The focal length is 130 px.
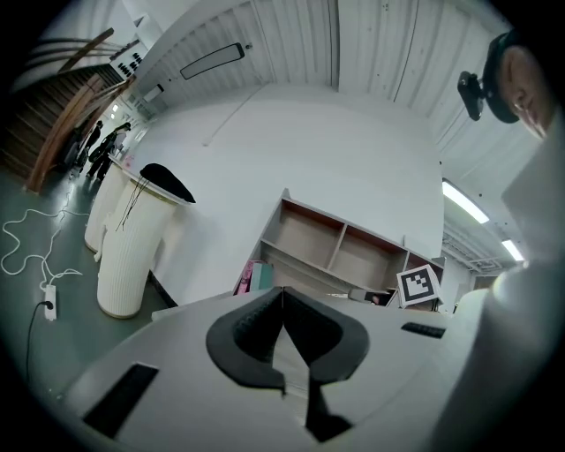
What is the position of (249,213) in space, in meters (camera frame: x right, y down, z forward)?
(-0.195, -0.069, 0.782)

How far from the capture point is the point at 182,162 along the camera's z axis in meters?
1.104

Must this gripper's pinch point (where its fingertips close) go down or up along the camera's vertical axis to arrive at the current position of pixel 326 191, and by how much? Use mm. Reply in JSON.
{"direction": "up", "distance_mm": 246}

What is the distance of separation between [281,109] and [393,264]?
4.856ft

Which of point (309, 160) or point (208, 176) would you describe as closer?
point (309, 160)

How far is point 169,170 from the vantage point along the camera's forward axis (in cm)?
43.8

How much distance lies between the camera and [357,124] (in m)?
0.830

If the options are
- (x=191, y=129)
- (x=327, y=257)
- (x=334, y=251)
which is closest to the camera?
(x=334, y=251)

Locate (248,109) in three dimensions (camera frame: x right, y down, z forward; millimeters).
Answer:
(-360, -1245, 1145)

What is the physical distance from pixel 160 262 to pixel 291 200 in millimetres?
1132

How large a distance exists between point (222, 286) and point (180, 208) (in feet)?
2.363

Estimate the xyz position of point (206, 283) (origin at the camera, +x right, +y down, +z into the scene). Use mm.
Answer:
(-463, 362, 712)

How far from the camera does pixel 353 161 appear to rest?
0.747m

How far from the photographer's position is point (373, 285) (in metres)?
0.543

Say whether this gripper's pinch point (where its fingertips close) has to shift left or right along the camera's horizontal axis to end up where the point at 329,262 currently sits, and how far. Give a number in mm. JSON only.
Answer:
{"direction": "right", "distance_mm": 181}

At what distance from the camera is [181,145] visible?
1227 mm

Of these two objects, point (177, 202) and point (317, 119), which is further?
point (317, 119)

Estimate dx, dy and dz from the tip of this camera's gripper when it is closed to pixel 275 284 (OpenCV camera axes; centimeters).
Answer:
(-3.9, 24.9, 52.7)

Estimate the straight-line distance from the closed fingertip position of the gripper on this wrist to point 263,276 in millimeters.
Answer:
457

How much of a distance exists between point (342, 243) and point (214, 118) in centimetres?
185.2

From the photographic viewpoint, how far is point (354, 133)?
2.649 feet

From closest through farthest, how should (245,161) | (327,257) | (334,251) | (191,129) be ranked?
(334,251), (327,257), (245,161), (191,129)

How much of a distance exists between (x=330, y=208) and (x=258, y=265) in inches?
18.65

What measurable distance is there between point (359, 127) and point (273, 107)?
0.844 m

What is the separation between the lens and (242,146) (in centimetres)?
97.0

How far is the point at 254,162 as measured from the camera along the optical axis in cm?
88.8

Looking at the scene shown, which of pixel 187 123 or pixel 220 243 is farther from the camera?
pixel 187 123
